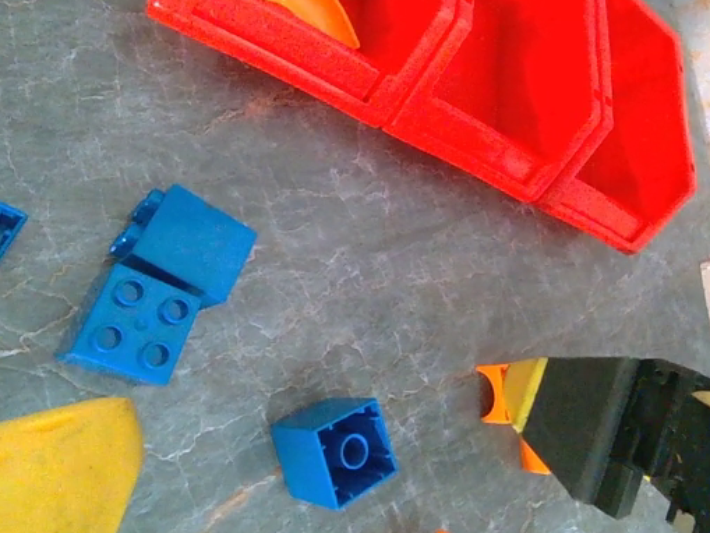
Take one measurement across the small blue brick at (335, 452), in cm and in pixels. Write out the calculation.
True span ≈ 4.7 cm
Edges: (282, 470), (387, 436)
Span in pixels = √((387 − 282)² + (470 − 436)²) = 110 px
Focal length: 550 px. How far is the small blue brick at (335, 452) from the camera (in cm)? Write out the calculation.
Distance = focal length × true span / span in pixels = 550 × 4.7 / 110 = 23.5 cm
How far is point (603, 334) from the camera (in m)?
0.415
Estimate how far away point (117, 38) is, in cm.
23.7
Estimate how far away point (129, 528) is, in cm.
19.8
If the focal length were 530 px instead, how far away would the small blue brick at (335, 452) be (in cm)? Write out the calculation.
Distance = focal length × true span / span in pixels = 530 × 4.7 / 110 = 22.6 cm
